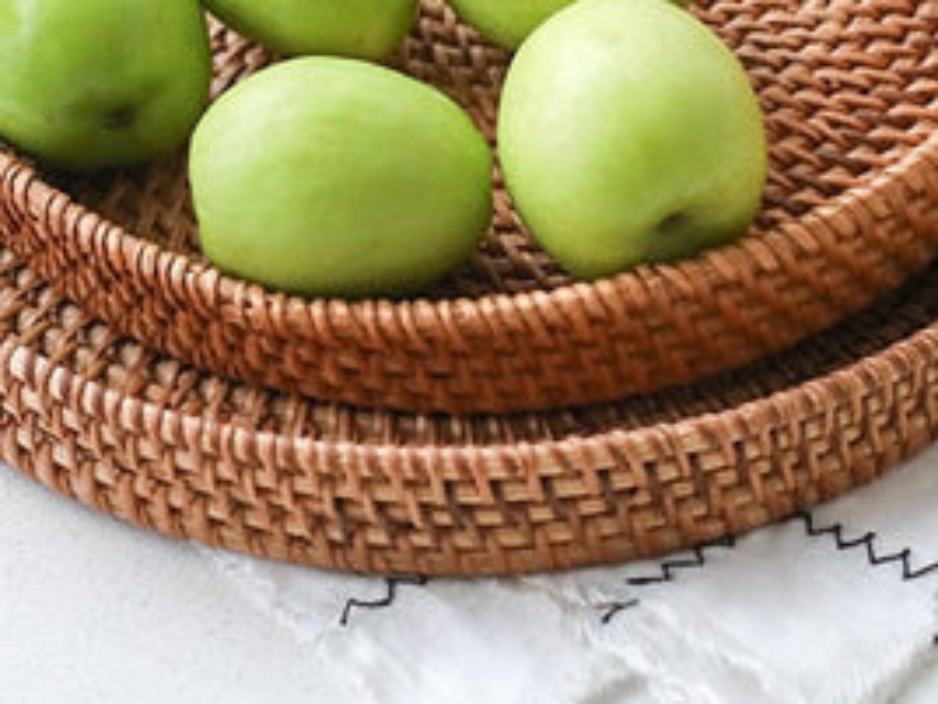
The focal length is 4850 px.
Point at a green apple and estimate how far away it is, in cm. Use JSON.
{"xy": [337, 180], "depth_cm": 86.1}
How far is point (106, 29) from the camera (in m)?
0.89
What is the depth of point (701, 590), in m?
0.86
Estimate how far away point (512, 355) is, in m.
0.86
